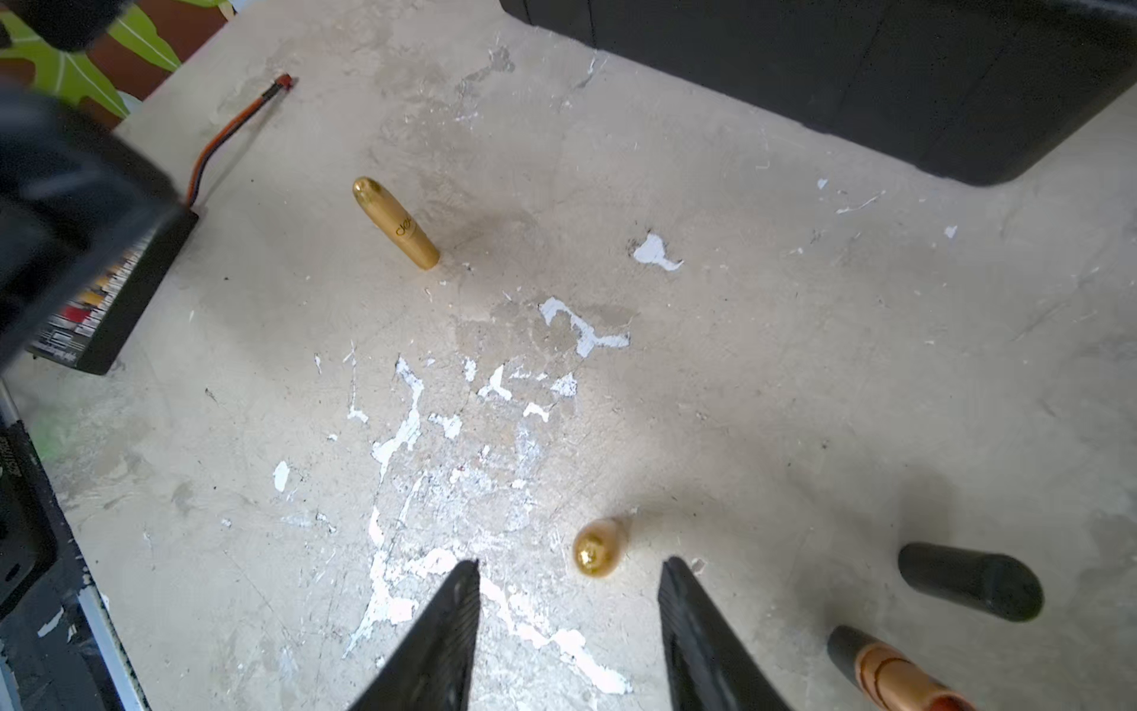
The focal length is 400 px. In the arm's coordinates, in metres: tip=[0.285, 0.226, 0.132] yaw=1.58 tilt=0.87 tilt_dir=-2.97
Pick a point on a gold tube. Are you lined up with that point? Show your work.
Gold tube: pixel (595, 548)
Where the gripper would land, going straight down: (593, 565)
Error right in the picture ≈ 0.001 m
Error up in the picture ≈ 0.005 m
Picture right, in the arm's axes = (cos(yaw), sin(yaw)) = (cos(1.58), sin(1.58)) = (-0.009, 1.000)
Picture up, in the arm's axes = (-sin(yaw), cos(yaw)) = (-1.000, -0.009)
Move = error right * picture right + error up * picture up = 0.001 * (-0.009, 1.000) + 0.005 * (-1.000, -0.009) = (-0.005, 0.001) m
New position = tip + move = (0.285, 0.226) + (-0.005, 0.001) = (0.280, 0.227) m
Distance to move = sqrt((-0.005)^2 + 0.001^2) = 0.005 m
Lined up (within 0.02 m)? 0.005 < 0.02, so yes
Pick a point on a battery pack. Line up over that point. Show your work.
Battery pack: pixel (116, 295)
Where the gripper would land, going straight down: (593, 565)
Error right in the picture ≈ -0.380 m
Error up in the picture ≈ 0.167 m
Picture right, in the arm's axes = (cos(yaw), sin(yaw)) = (cos(1.58), sin(1.58)) = (-0.009, 1.000)
Picture up, in the arm's axes = (-sin(yaw), cos(yaw)) = (-1.000, -0.009)
Move = error right * picture right + error up * picture up = -0.380 * (-0.009, 1.000) + 0.167 * (-1.000, -0.009) = (-0.164, -0.382) m
New position = tip + move = (0.285, 0.226) + (-0.164, -0.382) = (0.121, -0.156) m
Distance to move = sqrt((-0.164)^2 + (-0.382)^2) = 0.416 m
Lined up before the move (within 0.02 m)? 0.416 >= 0.02, so no
